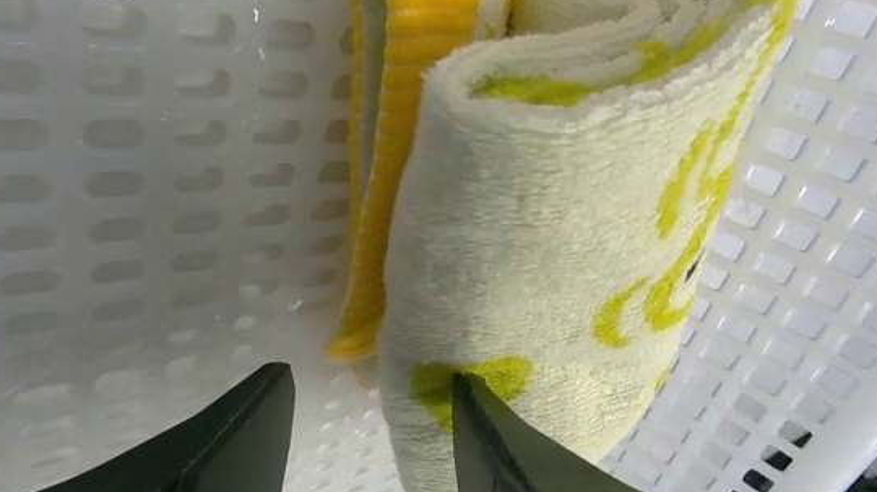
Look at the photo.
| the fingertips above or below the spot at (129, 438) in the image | Above |
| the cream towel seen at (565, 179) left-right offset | Right: 0.033 metres |
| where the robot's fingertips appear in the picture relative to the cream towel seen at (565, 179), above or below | Below |
